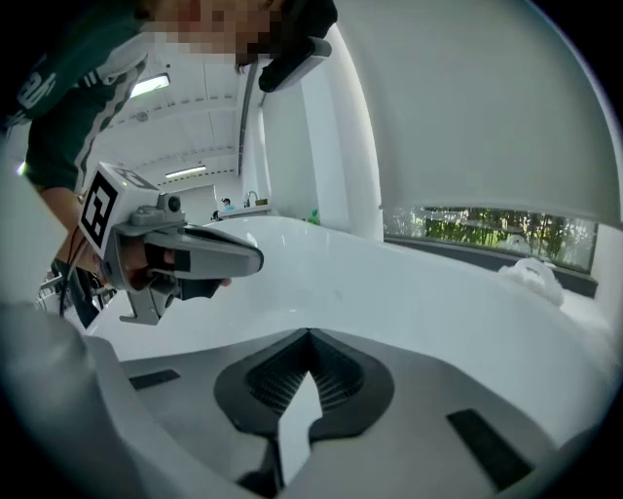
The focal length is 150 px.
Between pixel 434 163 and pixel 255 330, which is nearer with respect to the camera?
pixel 434 163

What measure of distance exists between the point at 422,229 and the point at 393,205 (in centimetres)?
19.7

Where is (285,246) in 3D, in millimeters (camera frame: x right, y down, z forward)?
(-140, -32, 754)

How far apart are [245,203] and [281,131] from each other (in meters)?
0.78

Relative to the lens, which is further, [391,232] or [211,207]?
[211,207]

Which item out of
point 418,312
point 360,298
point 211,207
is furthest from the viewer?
point 211,207

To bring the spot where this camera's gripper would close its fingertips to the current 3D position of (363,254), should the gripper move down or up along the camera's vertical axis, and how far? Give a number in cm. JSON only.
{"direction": "up", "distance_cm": 4.6}

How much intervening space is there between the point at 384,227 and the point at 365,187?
25.7cm

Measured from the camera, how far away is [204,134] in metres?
2.03

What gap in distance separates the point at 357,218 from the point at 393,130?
36.7cm

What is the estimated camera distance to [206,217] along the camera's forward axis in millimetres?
3874

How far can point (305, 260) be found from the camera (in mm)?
654

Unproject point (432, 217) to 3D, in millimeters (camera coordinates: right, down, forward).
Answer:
(488, -140, 495)

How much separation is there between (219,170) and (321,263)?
490.6 centimetres

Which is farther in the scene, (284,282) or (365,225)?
(284,282)

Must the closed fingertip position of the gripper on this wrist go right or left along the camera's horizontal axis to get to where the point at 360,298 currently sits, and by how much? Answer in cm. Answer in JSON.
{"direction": "right", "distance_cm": 14.8}

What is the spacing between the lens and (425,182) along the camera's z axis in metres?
0.37

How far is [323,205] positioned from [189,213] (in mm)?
4968

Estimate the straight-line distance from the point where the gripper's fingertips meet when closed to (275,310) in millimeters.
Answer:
673

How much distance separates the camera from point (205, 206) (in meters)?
3.84

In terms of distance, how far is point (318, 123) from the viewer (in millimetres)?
500

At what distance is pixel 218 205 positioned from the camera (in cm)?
399.2

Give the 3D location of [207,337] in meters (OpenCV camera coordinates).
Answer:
(-0.461, 0.375, 0.513)

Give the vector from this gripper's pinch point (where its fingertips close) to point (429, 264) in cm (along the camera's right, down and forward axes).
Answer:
(22.3, -3.0, 12.3)

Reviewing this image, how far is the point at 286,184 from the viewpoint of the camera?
134.2cm

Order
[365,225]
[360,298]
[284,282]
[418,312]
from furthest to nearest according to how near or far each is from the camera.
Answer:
[284,282], [365,225], [360,298], [418,312]

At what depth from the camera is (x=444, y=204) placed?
320 millimetres
